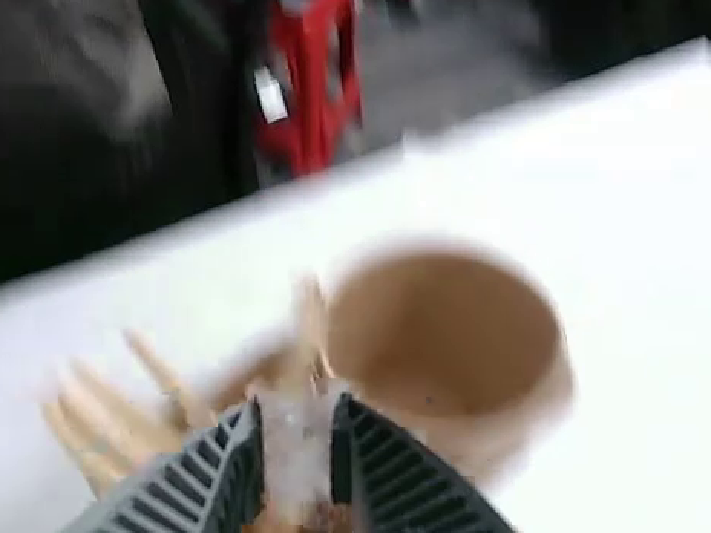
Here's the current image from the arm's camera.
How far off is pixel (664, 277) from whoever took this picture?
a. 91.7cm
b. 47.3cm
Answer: b. 47.3cm
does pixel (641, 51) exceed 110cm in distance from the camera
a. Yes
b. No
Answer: a. Yes
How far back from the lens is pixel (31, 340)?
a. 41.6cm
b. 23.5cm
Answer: a. 41.6cm
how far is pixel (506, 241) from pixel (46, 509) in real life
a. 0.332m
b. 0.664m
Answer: a. 0.332m
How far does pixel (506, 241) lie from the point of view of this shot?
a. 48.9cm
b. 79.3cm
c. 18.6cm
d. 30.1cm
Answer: a. 48.9cm
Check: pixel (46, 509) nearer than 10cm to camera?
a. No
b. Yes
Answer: a. No
